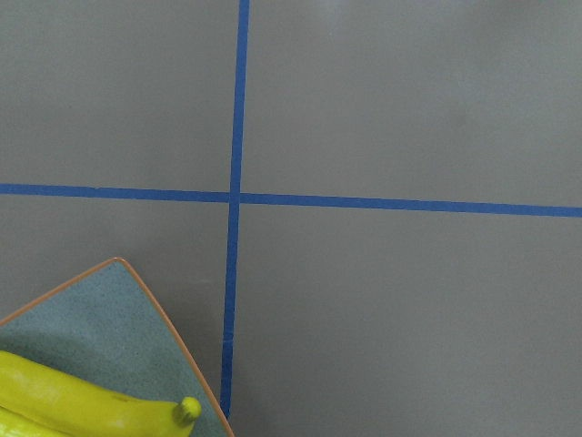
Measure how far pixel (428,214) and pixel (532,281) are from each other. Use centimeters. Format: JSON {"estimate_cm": 12}
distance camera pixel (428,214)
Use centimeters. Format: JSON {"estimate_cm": 42}
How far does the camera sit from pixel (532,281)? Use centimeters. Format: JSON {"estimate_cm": 42}
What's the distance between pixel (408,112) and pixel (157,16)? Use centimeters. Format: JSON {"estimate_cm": 27}
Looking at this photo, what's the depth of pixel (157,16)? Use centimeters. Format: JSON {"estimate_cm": 42}
